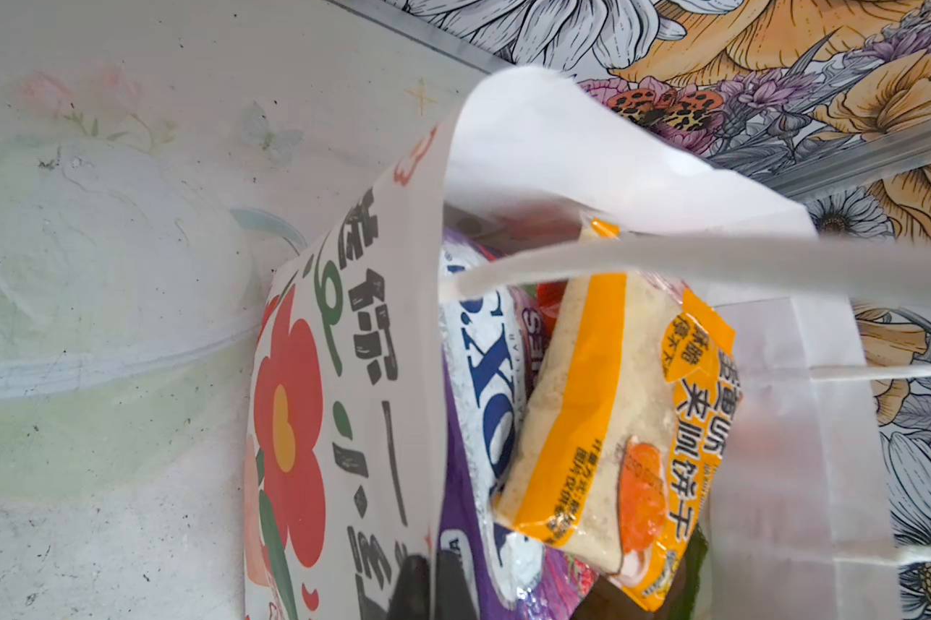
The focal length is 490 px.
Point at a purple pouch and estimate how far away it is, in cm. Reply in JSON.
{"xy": [529, 586], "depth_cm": 13.2}
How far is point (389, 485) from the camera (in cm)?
10.8
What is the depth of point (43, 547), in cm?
25.4
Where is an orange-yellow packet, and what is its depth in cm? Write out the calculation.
Position in the image: (635, 397)
Edge pixels: (581, 559), (671, 290)
Size in pixels = √((671 − 581)² + (559 − 290)²) = 284 px
Actual size ≈ 8.6 cm
Depth = focal length × actual size ÷ size in pixels = 490 × 8.6 ÷ 284 = 14.8 cm
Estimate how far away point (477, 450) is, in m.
0.13
